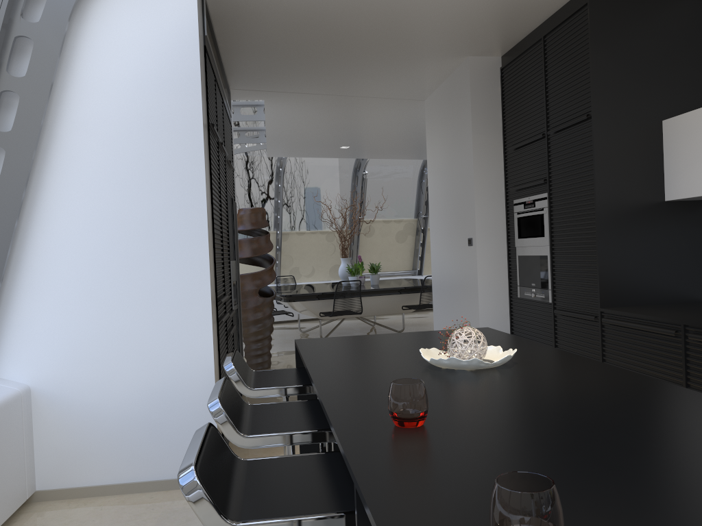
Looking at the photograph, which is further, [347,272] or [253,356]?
[347,272]

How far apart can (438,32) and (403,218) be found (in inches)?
316

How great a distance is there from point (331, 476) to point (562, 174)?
3391 mm

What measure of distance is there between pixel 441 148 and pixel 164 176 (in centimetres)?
342

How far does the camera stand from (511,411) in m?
1.54

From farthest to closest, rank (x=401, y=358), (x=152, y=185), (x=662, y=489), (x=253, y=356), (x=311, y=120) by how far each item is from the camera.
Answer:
(x=311, y=120)
(x=253, y=356)
(x=152, y=185)
(x=401, y=358)
(x=662, y=489)

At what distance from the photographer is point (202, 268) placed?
3.39 m

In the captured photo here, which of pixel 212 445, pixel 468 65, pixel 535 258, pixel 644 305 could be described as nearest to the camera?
pixel 212 445

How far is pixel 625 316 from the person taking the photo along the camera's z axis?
360 centimetres

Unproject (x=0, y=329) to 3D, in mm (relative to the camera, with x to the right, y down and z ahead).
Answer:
(-1884, 359, 3266)

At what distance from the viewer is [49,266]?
3.29 meters

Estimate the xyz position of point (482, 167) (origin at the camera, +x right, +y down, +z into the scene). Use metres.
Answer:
(1.13, -0.82, 5.20)

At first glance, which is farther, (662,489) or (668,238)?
(668,238)

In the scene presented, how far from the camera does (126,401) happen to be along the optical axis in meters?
3.35

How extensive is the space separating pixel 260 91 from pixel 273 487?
5140 mm

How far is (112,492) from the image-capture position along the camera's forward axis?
3331 millimetres

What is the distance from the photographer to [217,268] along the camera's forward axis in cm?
387

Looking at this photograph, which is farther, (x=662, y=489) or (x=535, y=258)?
(x=535, y=258)

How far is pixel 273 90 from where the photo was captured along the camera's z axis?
5955mm

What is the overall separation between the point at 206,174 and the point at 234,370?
143cm

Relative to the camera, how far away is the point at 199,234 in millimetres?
3391

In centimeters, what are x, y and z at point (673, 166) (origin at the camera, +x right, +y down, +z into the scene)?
(202, -60, 381)

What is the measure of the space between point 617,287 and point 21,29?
374 centimetres
